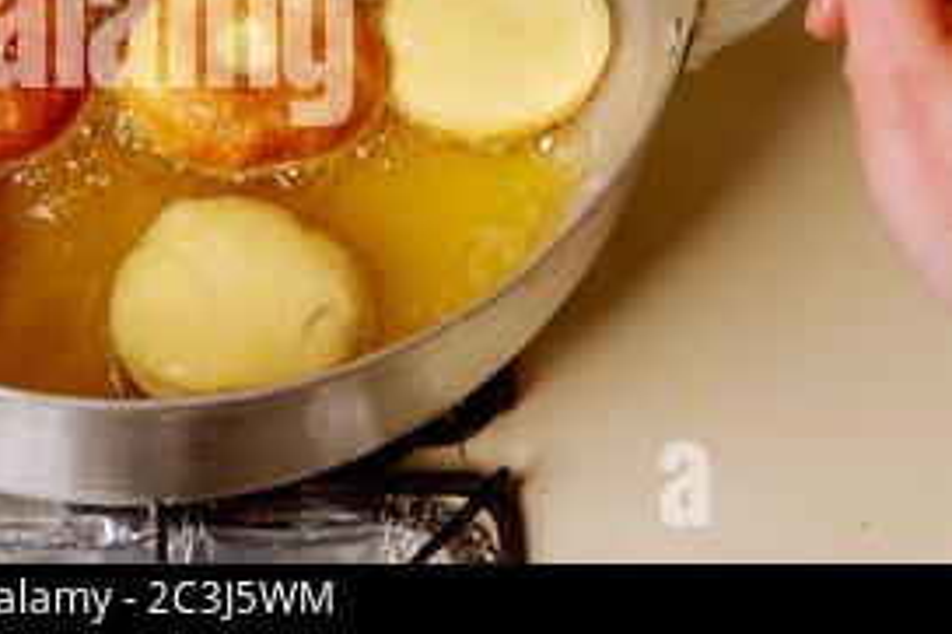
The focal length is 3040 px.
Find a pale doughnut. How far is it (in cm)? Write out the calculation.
Position in the image: (236, 299)
Endpoints: (110, 306), (369, 292)
Apparent size = √((369 − 110)² + (306 − 292)²) = 259 px
Physical size ≈ 8.3 cm
Depth = focal length × physical size ÷ apparent size = 3040 × 8.3 ÷ 259 = 97.4 cm
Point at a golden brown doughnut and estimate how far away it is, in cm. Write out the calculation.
Position in the image: (250, 99)
Endpoints: (120, 82), (383, 75)
Apparent size = √((383 − 120)² + (82 − 75)²) = 263 px
Physical size ≈ 8.8 cm
Depth = focal length × physical size ÷ apparent size = 3040 × 8.8 ÷ 263 = 101.7 cm
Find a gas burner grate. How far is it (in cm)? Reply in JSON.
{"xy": [183, 534], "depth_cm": 99.8}
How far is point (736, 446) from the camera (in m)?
1.02
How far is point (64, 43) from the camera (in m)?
1.04
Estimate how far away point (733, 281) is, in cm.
105.1
